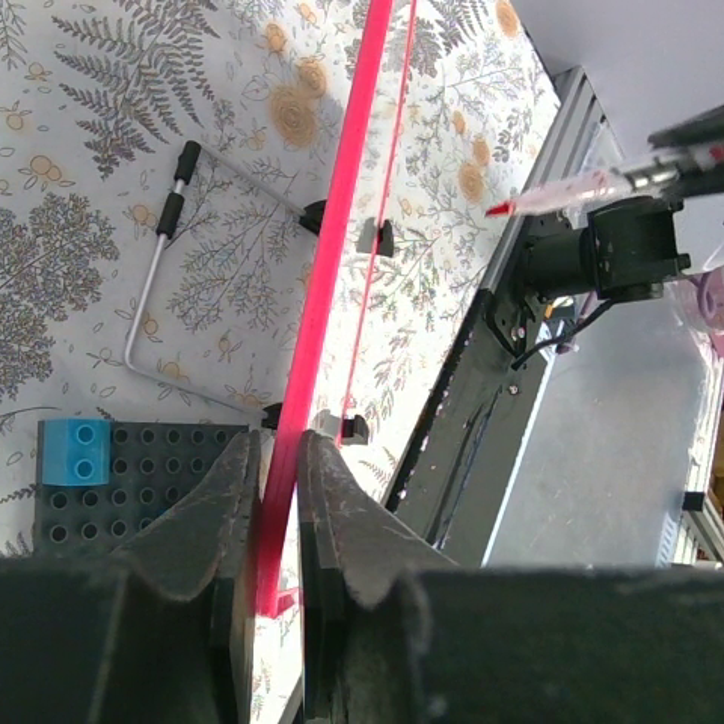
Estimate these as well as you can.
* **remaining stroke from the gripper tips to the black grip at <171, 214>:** 23.6 cm
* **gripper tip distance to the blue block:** 19.5 cm
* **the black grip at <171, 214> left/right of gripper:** left
